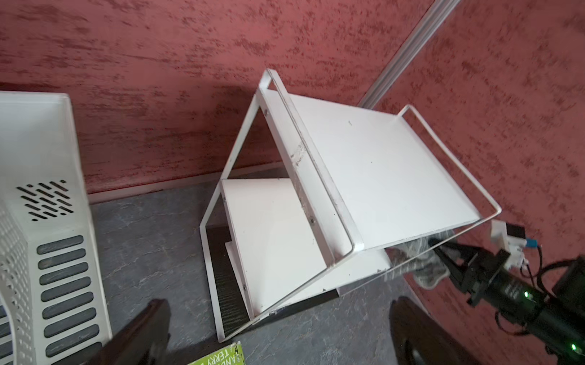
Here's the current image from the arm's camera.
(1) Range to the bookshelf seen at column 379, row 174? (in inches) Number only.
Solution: 11.6
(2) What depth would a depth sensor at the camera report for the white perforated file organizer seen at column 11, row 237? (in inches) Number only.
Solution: 12.0
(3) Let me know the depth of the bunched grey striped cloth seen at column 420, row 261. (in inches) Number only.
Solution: 18.2
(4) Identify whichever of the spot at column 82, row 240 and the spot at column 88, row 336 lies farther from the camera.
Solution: spot at column 82, row 240
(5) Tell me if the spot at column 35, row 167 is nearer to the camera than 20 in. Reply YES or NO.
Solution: YES
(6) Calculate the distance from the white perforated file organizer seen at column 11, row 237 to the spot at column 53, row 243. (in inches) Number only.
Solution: 3.1
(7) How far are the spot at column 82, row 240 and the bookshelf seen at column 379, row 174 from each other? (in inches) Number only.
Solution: 19.0
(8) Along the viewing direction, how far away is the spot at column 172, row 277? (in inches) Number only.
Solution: 17.3
